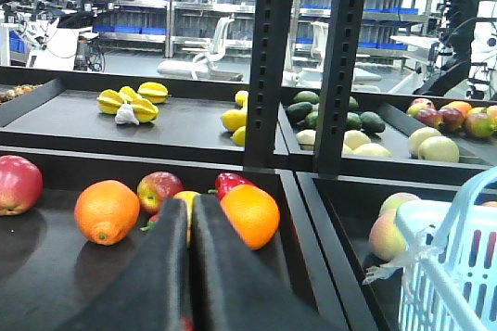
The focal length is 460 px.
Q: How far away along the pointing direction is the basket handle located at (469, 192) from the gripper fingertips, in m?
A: Roughly 0.23 m.
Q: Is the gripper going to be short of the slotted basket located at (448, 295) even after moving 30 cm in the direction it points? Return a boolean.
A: False
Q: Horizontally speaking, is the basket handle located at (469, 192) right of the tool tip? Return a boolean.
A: True
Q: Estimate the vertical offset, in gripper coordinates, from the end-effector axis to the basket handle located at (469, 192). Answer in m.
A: 0.13 m down.
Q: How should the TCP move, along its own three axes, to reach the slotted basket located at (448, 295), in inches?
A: 8 in to the right / 8 in down / 7 in forward.
